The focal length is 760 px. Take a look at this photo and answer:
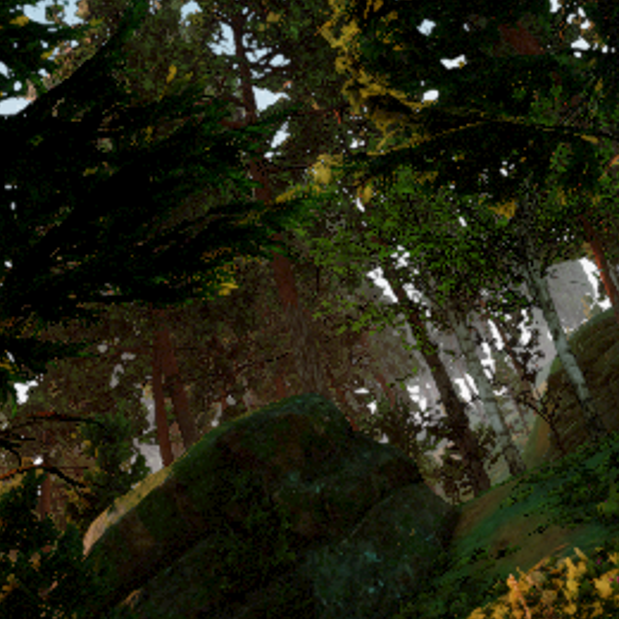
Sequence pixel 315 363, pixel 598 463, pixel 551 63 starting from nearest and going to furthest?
pixel 551 63 → pixel 598 463 → pixel 315 363

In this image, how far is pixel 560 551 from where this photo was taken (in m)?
12.3

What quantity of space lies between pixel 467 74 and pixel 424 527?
1087cm

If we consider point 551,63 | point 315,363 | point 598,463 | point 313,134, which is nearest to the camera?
point 551,63

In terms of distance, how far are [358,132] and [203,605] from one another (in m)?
35.1

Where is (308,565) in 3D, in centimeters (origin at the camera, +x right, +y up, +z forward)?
(15, -464, 1557)

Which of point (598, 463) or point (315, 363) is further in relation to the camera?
point (315, 363)

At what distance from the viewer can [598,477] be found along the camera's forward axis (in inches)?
581

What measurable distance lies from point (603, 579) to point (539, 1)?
6.87 meters

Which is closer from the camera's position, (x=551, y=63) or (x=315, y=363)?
(x=551, y=63)

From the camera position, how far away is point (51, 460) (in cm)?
4102

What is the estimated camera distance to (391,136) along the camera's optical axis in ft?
34.8

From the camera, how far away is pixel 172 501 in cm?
1627

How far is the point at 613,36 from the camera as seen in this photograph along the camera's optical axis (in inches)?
313

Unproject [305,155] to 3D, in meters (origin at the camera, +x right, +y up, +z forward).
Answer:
(-0.04, 9.38, 45.51)

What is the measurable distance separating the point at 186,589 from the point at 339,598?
9.19ft

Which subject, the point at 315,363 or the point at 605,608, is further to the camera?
the point at 315,363

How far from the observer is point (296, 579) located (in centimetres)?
1554

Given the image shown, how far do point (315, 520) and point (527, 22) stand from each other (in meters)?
34.4

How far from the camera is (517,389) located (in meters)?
76.3

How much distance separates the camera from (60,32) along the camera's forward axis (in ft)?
11.0

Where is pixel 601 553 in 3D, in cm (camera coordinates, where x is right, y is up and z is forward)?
(425, -344, 1113)

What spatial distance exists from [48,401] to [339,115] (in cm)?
2220
